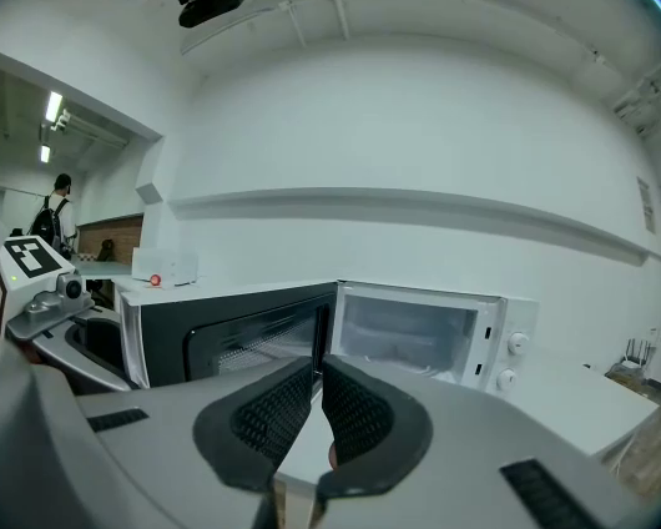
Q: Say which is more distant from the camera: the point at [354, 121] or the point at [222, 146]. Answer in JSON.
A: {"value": "point at [222, 146]"}
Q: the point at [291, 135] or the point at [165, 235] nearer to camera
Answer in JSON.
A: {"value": "point at [291, 135]"}
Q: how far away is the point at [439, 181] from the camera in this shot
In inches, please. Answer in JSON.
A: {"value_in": 34.5}
